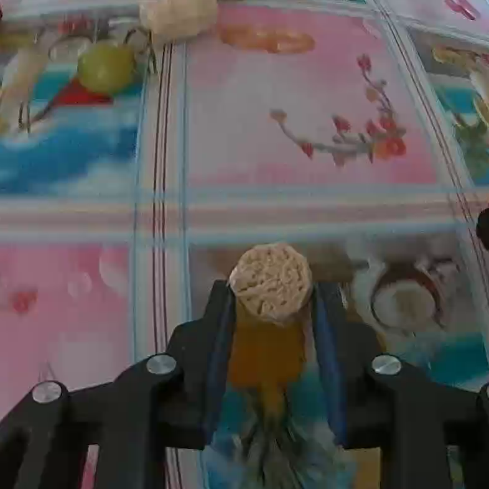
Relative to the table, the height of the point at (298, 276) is 20 millimetres.
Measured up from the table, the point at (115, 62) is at 18 millimetres.
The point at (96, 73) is 15 millimetres above the table.
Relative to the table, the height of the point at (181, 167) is 0 millimetres.
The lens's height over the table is 136 millimetres.
